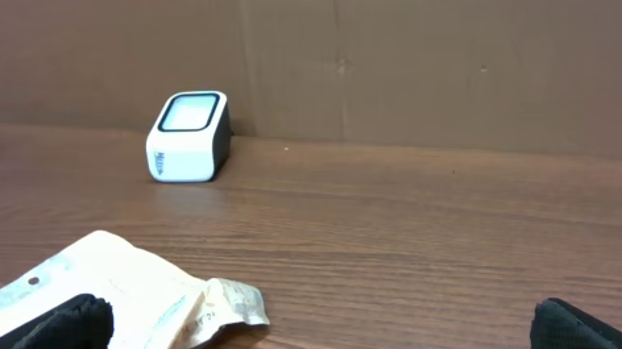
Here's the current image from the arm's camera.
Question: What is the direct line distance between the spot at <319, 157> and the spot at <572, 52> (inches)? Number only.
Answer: 13.8

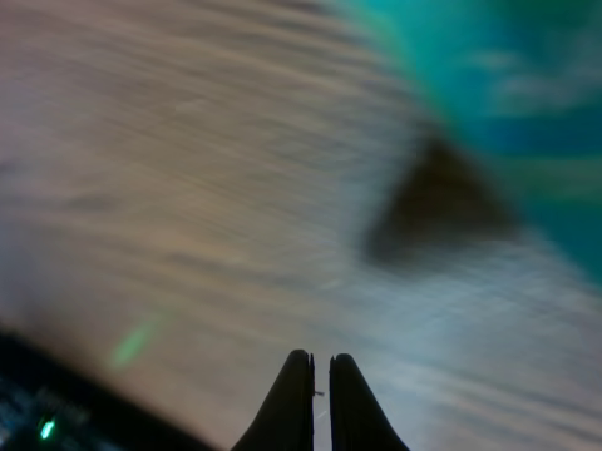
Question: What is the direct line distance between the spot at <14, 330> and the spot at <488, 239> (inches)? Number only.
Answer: 14.1

